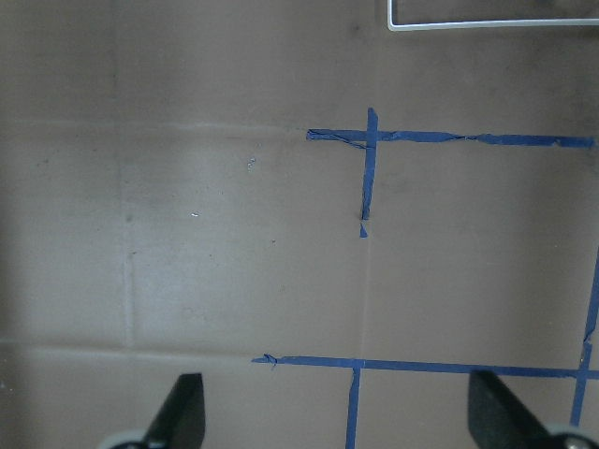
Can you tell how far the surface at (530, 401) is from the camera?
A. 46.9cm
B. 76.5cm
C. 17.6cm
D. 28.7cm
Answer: A
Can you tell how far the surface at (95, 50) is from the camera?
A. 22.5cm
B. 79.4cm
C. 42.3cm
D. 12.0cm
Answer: C
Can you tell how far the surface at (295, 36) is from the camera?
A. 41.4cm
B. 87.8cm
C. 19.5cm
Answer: A
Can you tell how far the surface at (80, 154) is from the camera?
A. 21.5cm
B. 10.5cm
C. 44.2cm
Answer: C
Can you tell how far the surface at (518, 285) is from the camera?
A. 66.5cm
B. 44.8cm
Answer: B
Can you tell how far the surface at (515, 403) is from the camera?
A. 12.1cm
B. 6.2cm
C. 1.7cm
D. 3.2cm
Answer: A
